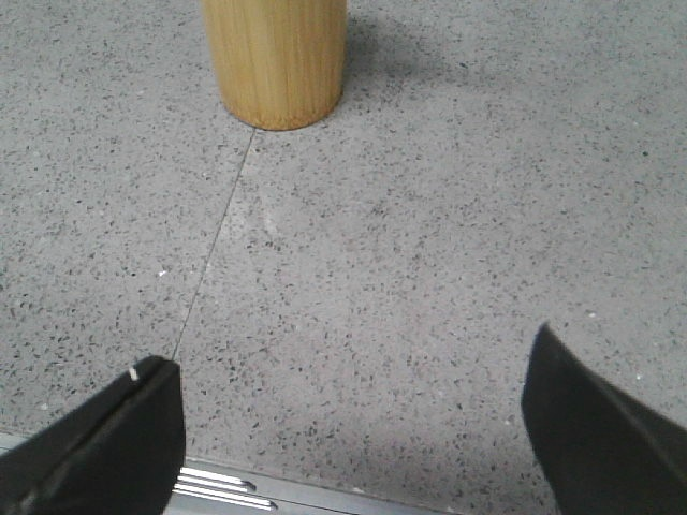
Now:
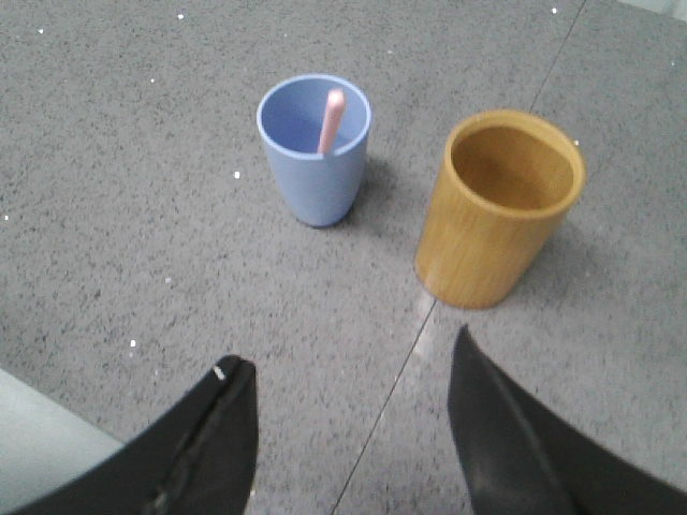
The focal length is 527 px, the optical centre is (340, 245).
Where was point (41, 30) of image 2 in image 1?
out of view
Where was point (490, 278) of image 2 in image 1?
[295, 59]
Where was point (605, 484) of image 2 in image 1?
on the gripper
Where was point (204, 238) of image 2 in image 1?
out of view
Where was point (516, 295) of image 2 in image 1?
[348, 102]
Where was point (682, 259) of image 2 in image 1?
[518, 29]
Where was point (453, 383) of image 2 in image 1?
on the gripper
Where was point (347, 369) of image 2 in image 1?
[154, 228]
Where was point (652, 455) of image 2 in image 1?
[528, 222]
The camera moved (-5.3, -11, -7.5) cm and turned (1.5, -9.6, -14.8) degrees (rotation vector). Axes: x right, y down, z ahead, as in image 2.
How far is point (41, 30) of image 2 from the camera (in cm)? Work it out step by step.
Match in image 1: out of view, so can't triangulate
Depth by eye ≈ 56.7 cm
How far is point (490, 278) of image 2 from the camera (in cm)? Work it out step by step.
Match in image 1: (295, 59)
Lens distortion: small
Without the rotation = (295, 59) rotated by (-1.5, 9.6, 14.8) degrees = (430, 79)
Shift in y = 79 − 278 = -199 px
Pixels from centre = 79 − 245 = -166 px
Depth = (focal length × move down − pixels from centre × move ahead) / shift = (527 × (-11) − (-166) × (-7.5)) / (-199) = (-5797 − 1245) / (-199) = -7042 / (-199) = 35.4 cm
